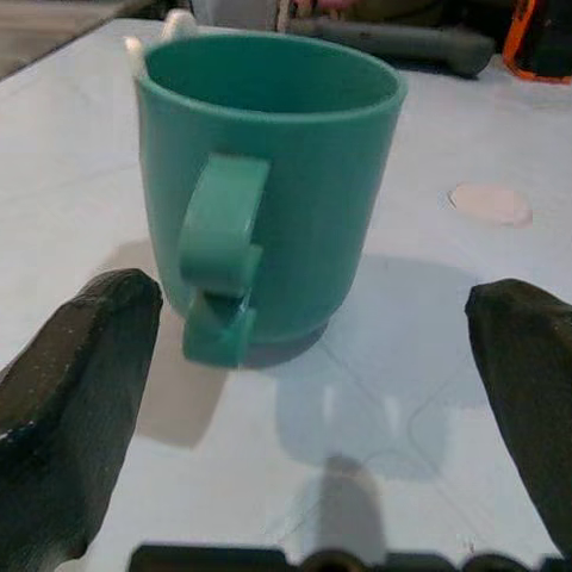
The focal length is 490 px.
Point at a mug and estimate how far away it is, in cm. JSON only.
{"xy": [267, 130], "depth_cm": 11.3}
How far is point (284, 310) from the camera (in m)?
0.153
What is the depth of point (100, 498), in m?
0.074
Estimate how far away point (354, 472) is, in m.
0.151
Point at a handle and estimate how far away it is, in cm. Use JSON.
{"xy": [219, 256], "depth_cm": 10.4}
